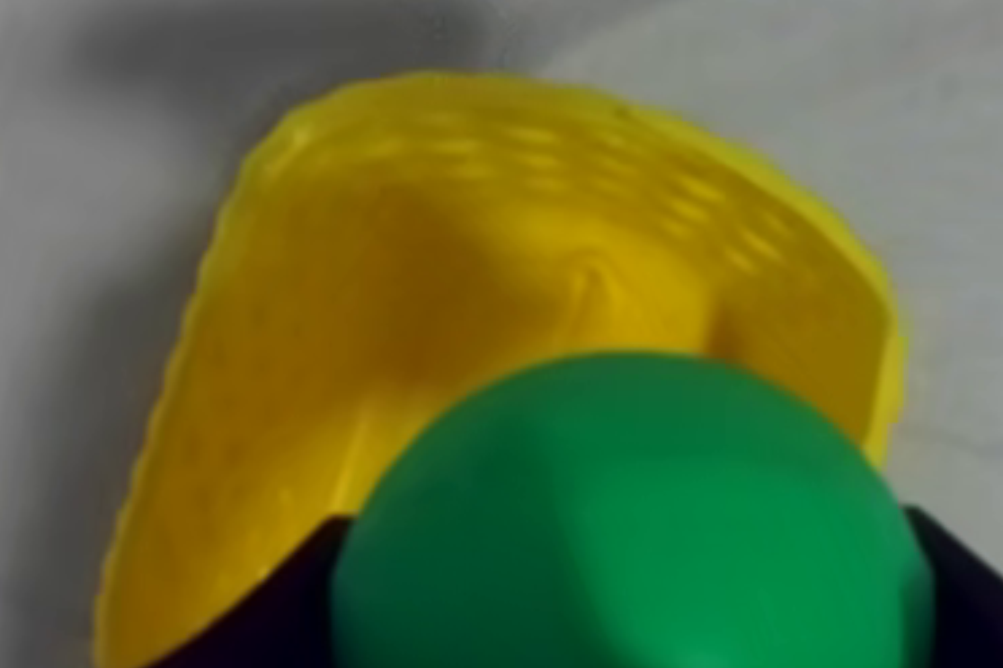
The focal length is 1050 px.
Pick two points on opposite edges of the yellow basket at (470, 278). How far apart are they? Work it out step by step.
Real span ≈ 19.3 cm
Edge pixels: (158, 403), (832, 212)
Apparent span = √((832 - 158)² + (403 - 212)²) = 701 px
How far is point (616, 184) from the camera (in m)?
0.346
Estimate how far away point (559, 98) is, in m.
0.281
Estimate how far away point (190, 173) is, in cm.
39.5
